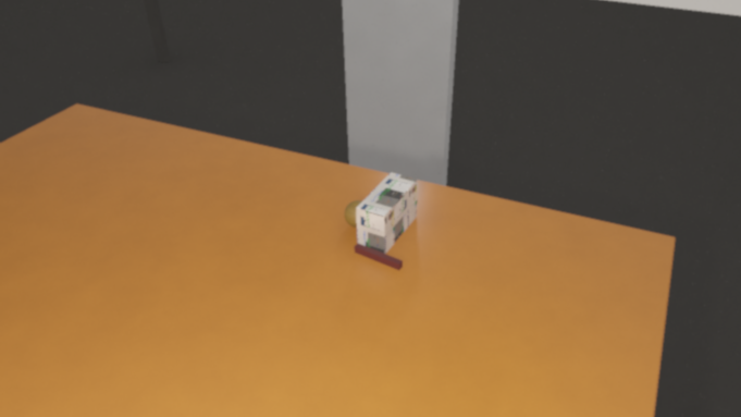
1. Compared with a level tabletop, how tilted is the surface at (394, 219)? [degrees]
90
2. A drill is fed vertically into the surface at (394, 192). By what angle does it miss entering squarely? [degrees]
0
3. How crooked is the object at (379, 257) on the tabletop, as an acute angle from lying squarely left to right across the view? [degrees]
34
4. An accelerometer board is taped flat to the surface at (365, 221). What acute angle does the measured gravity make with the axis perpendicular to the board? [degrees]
90
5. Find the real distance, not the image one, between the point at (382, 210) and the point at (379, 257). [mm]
64
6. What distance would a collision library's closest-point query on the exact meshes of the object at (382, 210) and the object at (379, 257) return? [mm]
5
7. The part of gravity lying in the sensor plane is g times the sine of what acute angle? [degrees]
56
